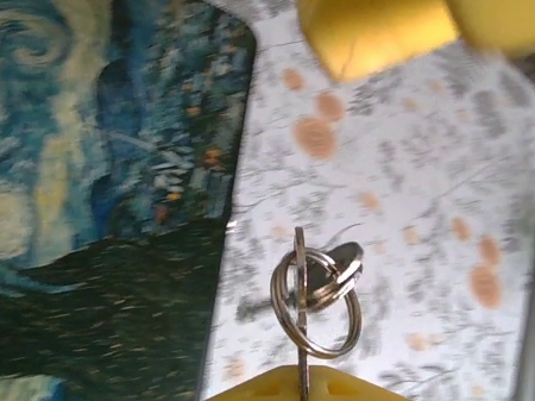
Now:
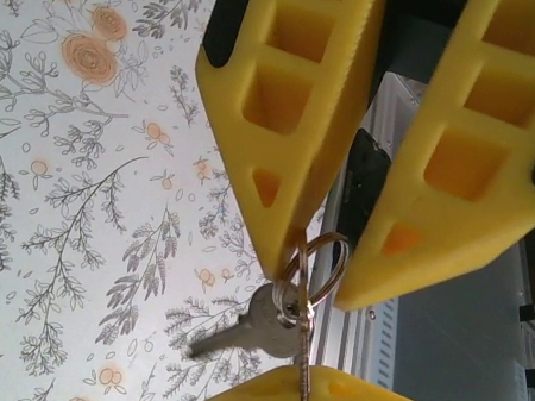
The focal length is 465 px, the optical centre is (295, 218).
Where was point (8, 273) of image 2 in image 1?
[255, 324]
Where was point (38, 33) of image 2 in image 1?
[277, 120]
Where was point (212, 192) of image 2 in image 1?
[416, 258]
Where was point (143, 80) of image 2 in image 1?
[357, 154]
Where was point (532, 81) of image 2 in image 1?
moved
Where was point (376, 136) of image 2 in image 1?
out of view
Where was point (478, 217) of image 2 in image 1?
out of view
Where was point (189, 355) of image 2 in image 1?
out of view
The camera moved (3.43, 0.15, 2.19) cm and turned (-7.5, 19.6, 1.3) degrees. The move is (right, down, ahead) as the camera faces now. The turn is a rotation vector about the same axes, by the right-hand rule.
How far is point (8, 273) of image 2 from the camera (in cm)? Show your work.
Same point in image 1: (255, 324)
Lens distortion: small
Without the rotation = (255, 324) rotated by (7.5, -19.6, -1.3) degrees = (88, 271)
Disparity in x = 88 - 8 = 80 px
Pixels from centre = 88 - 295 = -207 px
Depth = (focal length × move right - pixels from centre × move ahead) / disparity = (465 × 3.43 - (-207) × 2.19) / 80 = (1594.95 - (-453.33)) / 80 = 2048.28 / 80 = 25.6 cm
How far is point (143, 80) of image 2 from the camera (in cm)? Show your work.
Same point in image 1: (357, 154)
Lens distortion: small
Without the rotation = (357, 154) rotated by (7.5, -19.6, -1.3) degrees = (193, 89)
Disparity in x = 193 - 143 = 50 px
Pixels from centre = 193 - 295 = -102 px
Depth = (focal length × move right - pixels from centre × move ahead) / disparity = (465 × 3.43 - (-102) × 2.19) / 50 = (1594.95 - (-223.38)) / 50 = 1818.33 / 50 = 36.4 cm
